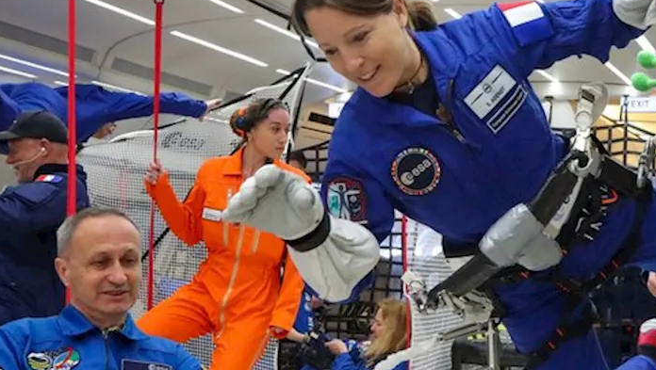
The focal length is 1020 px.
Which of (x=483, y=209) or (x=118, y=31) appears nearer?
(x=483, y=209)

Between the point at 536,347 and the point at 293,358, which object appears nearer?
the point at 536,347

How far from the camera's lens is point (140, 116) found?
479cm

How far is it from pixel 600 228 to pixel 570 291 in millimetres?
234

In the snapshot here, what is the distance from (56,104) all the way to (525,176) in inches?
101

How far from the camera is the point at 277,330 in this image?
15.3 ft

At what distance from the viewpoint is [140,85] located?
9.85 m

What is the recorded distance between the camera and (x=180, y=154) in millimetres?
6035

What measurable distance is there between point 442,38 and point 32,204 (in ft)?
5.29

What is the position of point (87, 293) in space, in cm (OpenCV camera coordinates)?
(-57, 26, 238)

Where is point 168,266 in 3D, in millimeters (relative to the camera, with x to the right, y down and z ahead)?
(-943, 483, 5979)

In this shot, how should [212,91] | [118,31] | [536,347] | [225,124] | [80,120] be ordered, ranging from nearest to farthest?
[536,347] < [80,120] < [225,124] < [118,31] < [212,91]

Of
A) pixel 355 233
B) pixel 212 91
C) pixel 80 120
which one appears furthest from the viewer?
pixel 212 91

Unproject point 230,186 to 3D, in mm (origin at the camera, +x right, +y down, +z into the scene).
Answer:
(-461, 9, 4812)

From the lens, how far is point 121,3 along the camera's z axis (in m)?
8.78

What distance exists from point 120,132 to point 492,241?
23.4 feet

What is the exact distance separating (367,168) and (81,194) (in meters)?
1.57

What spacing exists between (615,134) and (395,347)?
7.65 m

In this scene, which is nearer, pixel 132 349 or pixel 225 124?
pixel 132 349

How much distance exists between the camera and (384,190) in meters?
2.61

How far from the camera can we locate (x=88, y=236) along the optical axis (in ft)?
8.01

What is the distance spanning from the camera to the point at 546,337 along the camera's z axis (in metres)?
2.85

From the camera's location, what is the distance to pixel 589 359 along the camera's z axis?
2880 mm
